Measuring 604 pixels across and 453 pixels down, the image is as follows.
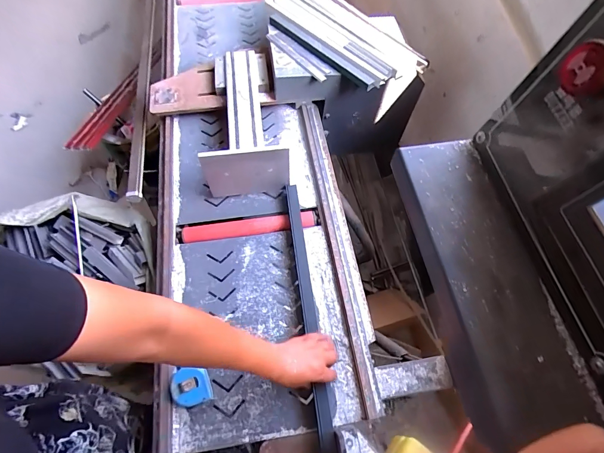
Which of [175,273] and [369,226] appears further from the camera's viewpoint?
[369,226]

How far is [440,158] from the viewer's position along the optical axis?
30.0 centimetres

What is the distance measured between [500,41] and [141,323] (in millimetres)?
1033

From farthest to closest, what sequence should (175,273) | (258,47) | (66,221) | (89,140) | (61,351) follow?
(89,140), (258,47), (66,221), (175,273), (61,351)

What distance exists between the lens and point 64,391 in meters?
0.55

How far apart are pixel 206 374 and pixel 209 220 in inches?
13.67

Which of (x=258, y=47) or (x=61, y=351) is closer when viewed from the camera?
(x=61, y=351)

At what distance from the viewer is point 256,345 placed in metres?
0.51

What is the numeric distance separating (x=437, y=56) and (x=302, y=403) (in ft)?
3.34

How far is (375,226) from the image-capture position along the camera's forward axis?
1648 millimetres

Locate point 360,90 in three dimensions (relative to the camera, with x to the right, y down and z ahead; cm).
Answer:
(15.8, -36.5, 94.6)

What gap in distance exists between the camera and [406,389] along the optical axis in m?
0.69

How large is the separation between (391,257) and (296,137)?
80.8 cm

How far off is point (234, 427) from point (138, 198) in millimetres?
561

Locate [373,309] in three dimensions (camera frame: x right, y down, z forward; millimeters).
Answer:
(259, 300, 1277)

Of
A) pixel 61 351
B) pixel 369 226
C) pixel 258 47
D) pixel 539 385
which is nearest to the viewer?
pixel 539 385

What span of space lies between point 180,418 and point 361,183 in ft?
4.31

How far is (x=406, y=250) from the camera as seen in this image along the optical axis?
1471 mm

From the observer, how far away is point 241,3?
1.25 m

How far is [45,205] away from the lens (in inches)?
34.86

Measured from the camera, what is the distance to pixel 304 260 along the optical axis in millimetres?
788

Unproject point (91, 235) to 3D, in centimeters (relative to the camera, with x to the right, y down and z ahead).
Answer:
(-51.8, 2.1, 86.6)

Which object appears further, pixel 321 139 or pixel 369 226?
pixel 369 226
